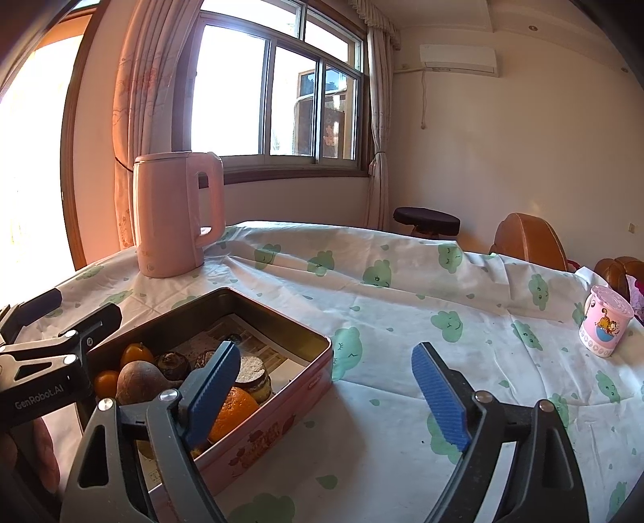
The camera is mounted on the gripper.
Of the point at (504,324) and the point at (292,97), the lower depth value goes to the point at (504,324).
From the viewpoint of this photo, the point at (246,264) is 40.3 centimetres away.
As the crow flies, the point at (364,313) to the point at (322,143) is 176.5 centimetres.
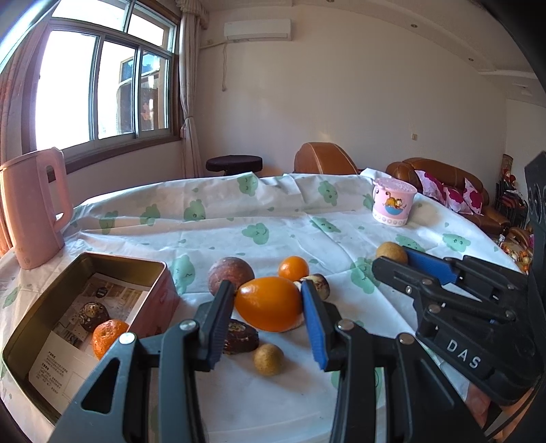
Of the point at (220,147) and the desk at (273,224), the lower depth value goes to the desk at (273,224).
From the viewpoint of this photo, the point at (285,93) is 202.1 centimetres away.
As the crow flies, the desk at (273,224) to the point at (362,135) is 243.3 centimetres.
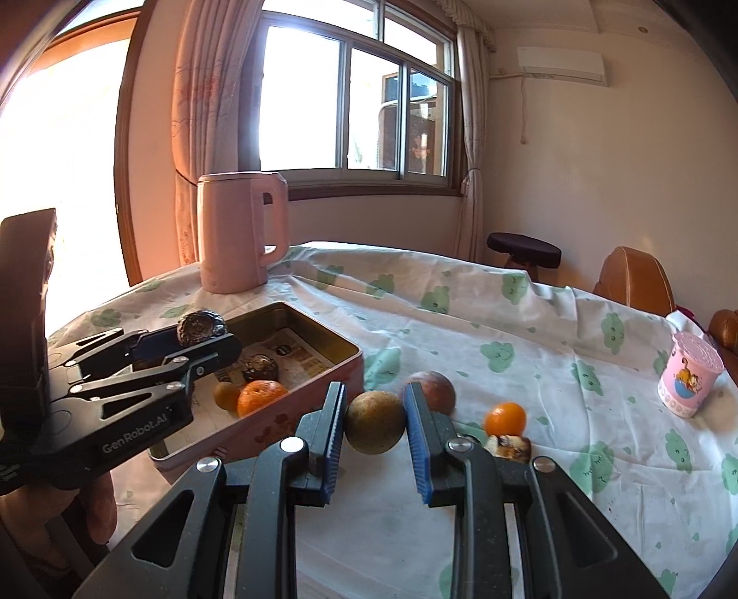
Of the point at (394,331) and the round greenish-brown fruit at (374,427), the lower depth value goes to the round greenish-brown fruit at (374,427).
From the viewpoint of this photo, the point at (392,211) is 171.1 centimetres away.
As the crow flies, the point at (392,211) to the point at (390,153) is 42.3 centimetres.
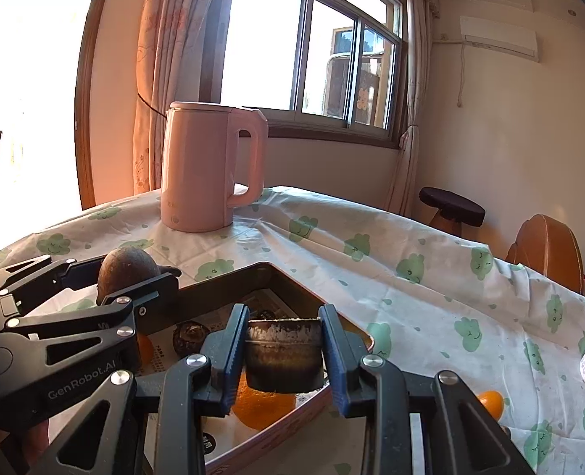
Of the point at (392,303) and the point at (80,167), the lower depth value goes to the point at (392,303).
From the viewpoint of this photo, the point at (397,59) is 173.2 centimetres away.
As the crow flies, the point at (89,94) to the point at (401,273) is 114.3 centimetres.
